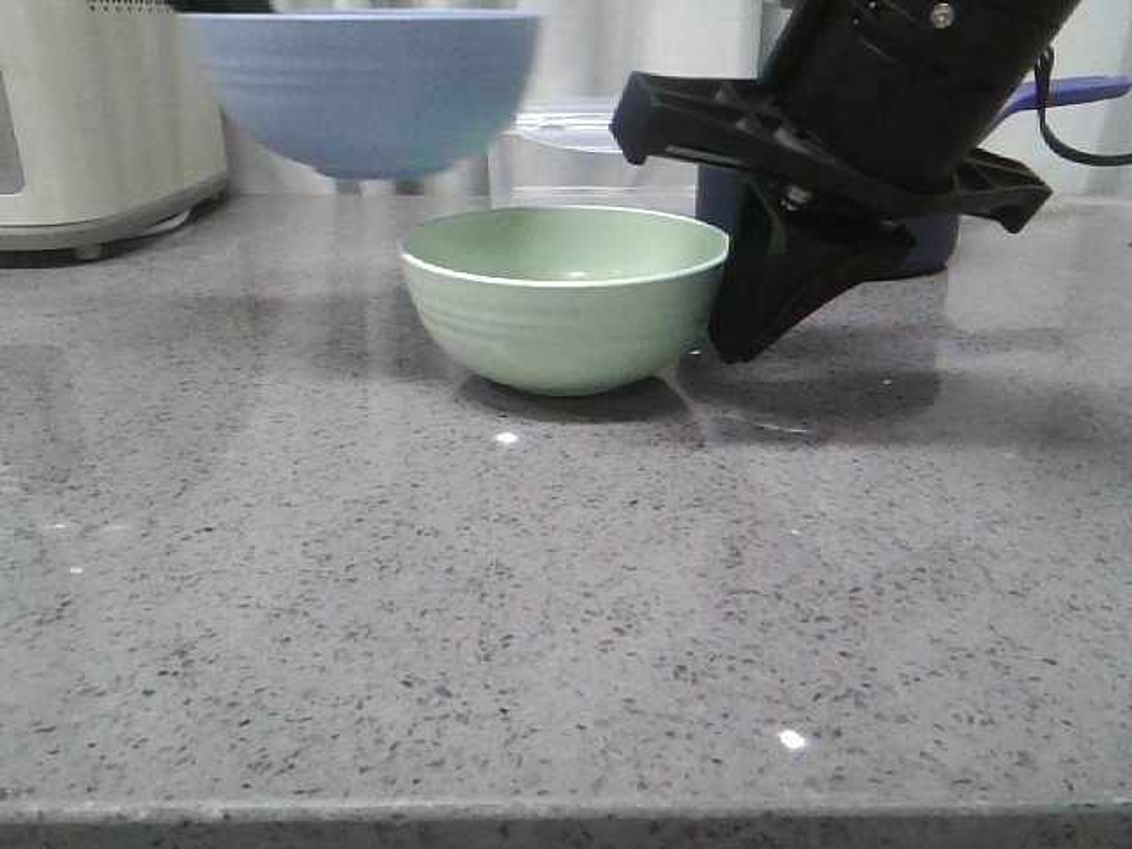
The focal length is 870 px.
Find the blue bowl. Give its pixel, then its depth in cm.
(352, 96), 29.4 cm
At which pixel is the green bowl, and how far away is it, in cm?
(552, 299), 29.1 cm
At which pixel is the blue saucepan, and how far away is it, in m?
(720, 200), 0.517 m
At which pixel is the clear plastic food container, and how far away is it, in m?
(552, 158), 0.750 m
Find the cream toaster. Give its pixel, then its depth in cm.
(112, 128), 51.7 cm
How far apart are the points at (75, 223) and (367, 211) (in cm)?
28.3
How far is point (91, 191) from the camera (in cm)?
50.9
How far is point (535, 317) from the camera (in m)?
0.296
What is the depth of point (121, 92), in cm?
52.5
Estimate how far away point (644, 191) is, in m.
0.780
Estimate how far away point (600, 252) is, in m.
0.411
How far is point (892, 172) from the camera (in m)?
0.251
